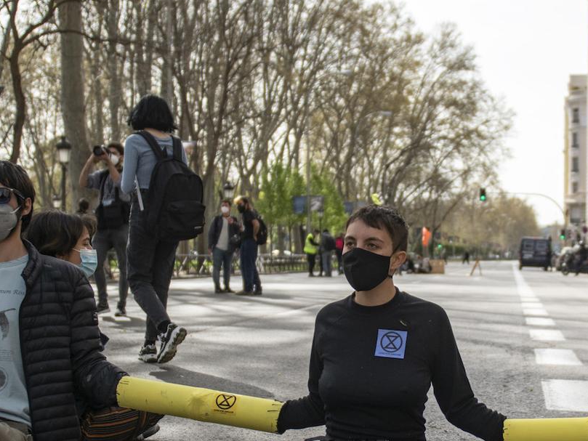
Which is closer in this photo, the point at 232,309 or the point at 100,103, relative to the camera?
the point at 232,309

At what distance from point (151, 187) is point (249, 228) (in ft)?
40.5

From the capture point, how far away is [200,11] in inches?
1407

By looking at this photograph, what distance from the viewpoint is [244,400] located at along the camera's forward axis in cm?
382

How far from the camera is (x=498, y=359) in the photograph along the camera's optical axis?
9.14m

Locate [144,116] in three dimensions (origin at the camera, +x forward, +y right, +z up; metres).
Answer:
(8.38, -1.12, 0.77)

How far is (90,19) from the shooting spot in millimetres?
37113

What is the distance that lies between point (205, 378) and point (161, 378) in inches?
11.5

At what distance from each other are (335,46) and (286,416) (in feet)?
147

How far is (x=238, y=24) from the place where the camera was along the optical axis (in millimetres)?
38295

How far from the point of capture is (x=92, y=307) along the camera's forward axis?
14.4ft

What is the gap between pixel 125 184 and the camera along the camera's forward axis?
8.45m

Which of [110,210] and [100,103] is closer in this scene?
[110,210]

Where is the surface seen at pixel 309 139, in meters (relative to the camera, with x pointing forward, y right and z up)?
(72.78, 1.05, 5.29)

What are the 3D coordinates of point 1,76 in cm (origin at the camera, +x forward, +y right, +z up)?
(4487, -1154, 566)

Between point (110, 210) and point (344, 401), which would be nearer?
point (344, 401)

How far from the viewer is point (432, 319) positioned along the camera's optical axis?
145 inches

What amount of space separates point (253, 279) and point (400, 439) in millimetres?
17994

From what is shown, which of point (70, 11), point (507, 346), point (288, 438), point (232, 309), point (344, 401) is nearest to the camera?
point (344, 401)

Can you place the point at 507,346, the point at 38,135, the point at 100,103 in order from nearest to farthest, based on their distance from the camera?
the point at 507,346 → the point at 100,103 → the point at 38,135

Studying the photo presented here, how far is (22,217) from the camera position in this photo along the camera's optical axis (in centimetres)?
450

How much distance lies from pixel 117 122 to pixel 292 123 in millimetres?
14142

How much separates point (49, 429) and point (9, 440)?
1.01 feet
